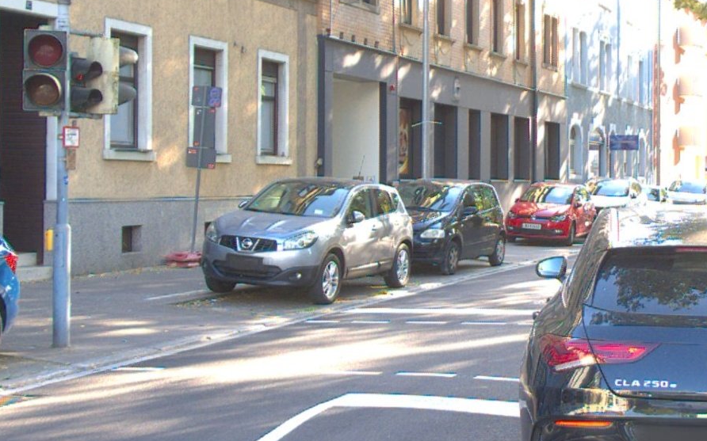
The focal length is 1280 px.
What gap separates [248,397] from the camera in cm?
996

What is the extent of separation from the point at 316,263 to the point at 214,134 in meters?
5.84

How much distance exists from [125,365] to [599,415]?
7.93 meters

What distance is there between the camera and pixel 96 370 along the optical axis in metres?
12.0

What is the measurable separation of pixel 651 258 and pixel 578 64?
147ft

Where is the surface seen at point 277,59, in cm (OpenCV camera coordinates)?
(-152, -306, 2581)

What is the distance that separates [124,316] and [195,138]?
7.91m

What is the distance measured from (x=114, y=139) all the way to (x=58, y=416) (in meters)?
12.0

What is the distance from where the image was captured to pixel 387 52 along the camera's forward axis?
30.6 metres

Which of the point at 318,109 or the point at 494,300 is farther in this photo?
the point at 318,109

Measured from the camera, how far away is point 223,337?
14.3 m

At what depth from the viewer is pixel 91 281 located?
19.3 m

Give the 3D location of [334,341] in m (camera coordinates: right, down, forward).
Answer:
(-0.19, 1.19, 13.34)

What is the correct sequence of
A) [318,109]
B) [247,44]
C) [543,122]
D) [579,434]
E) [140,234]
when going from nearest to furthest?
[579,434] < [140,234] < [247,44] < [318,109] < [543,122]

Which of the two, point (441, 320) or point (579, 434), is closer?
point (579, 434)

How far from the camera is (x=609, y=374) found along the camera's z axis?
16.5 ft

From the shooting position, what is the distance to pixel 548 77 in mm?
44625

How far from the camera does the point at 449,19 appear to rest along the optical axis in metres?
35.3

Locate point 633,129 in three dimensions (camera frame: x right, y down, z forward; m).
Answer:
(13.29, -4.13, 59.86)

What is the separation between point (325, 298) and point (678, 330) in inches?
484

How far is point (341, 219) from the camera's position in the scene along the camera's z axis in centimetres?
1777

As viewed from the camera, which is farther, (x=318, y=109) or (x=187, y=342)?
(x=318, y=109)

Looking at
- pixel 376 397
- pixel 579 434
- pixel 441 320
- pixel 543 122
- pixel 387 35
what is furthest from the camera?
pixel 543 122
